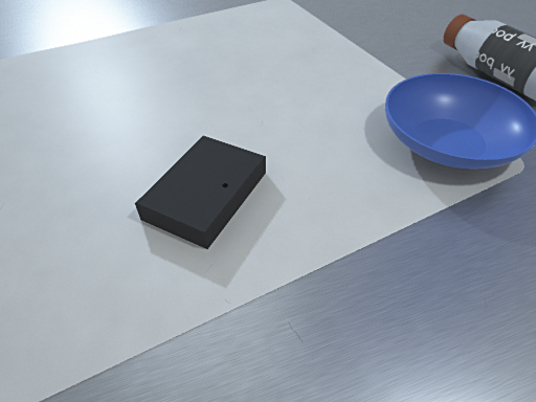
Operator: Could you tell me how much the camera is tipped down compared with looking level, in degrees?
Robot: 47
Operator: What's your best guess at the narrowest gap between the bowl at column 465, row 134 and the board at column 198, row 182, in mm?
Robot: 93
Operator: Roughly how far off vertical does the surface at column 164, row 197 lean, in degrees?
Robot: 90
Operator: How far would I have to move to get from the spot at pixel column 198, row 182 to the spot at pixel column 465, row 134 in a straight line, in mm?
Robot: 211
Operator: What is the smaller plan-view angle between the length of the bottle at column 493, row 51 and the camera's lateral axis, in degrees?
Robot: 60
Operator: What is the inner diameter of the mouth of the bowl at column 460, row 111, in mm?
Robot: 104
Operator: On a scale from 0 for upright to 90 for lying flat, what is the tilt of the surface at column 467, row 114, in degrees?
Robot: 61
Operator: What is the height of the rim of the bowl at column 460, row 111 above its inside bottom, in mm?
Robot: 26
